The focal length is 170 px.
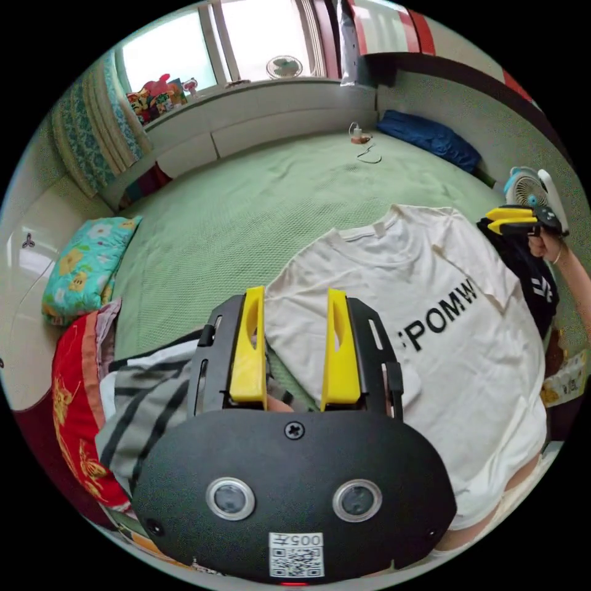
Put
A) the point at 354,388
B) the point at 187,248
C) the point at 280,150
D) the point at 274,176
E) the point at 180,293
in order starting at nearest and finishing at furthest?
the point at 354,388, the point at 180,293, the point at 187,248, the point at 274,176, the point at 280,150

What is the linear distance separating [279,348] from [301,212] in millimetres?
328

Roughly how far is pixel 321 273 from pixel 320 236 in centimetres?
9.5

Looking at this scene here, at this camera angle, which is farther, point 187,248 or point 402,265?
point 187,248

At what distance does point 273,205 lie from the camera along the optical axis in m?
0.431

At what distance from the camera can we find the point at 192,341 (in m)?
0.227

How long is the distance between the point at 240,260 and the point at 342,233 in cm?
22.0

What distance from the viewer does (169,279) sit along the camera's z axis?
1.192 feet

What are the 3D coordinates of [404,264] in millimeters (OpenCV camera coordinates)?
(205, -71, 290)

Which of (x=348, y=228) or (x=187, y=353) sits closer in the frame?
(x=187, y=353)

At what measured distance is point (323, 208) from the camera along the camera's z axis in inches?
15.82

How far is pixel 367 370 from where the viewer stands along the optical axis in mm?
72

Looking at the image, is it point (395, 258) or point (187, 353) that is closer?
point (187, 353)

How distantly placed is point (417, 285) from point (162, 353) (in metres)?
0.439

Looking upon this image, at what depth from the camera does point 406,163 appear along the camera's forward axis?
0.537 metres

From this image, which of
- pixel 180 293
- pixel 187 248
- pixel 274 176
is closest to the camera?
pixel 180 293

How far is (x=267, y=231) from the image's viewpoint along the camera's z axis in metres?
0.373

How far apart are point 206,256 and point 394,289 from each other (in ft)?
1.344

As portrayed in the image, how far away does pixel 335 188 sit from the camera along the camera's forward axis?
453 mm

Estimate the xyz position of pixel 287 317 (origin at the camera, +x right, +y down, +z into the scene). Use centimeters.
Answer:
(-1.6, 2.6, 26.8)

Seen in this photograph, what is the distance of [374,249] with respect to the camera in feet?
1.024

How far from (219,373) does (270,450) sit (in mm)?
40

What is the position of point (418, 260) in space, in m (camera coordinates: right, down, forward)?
(0.241, -0.081, 0.291)
